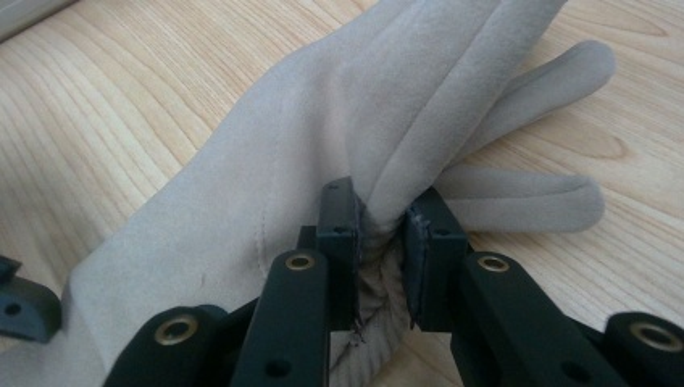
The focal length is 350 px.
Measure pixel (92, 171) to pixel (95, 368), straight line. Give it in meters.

0.09 meters.

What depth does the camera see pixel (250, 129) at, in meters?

0.11 meters.

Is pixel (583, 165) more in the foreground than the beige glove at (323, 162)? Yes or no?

No.

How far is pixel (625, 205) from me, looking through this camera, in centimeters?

11 centimeters.

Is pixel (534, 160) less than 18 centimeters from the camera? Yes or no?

Yes.

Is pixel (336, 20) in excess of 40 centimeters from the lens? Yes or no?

No.

